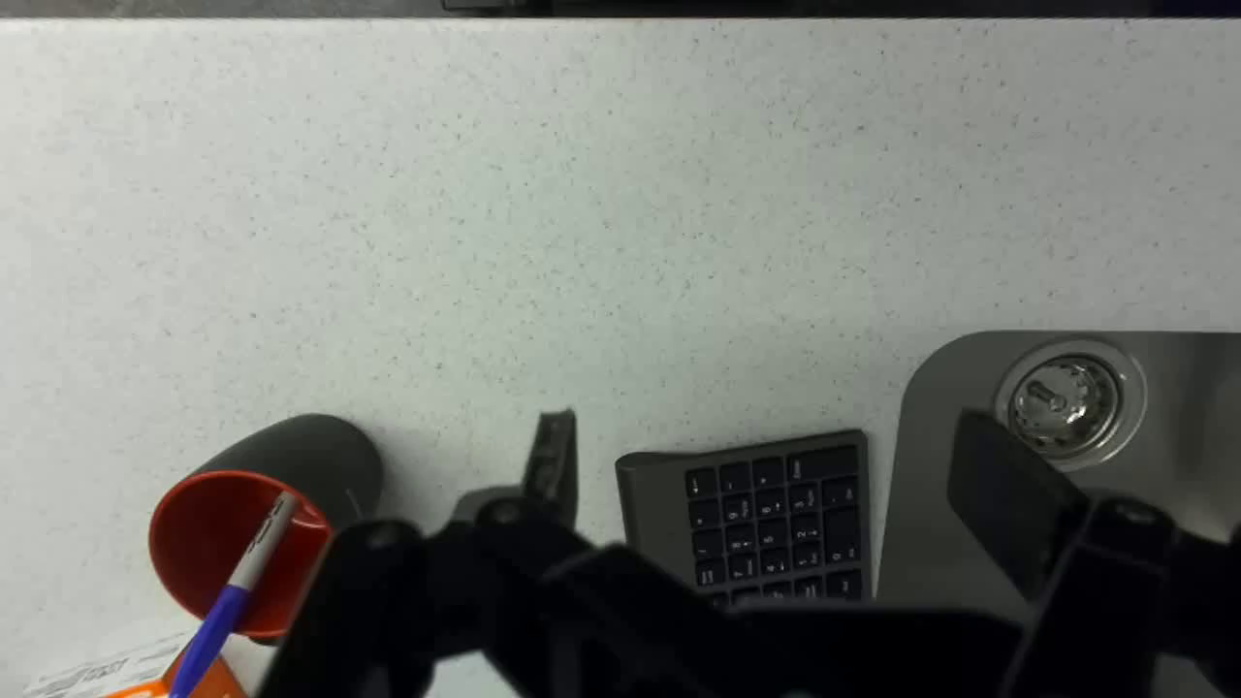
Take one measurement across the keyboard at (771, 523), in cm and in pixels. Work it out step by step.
Physical size ≈ 13.7 cm
Opposite edges: (626, 538), (868, 514)
Size in the image = √((868 - 626)² + (538 - 514)²) = 243 px
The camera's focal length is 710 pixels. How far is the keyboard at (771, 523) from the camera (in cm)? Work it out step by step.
Depth = focal length × physical size / size in the image = 710 × 13.7 / 243 = 40.0 cm
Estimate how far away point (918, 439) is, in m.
0.393
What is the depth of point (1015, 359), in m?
0.376
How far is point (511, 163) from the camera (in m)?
0.354
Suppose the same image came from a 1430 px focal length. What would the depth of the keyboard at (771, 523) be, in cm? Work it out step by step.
Depth = focal length × physical size / size in the image = 1430 × 13.7 / 243 = 80.6 cm
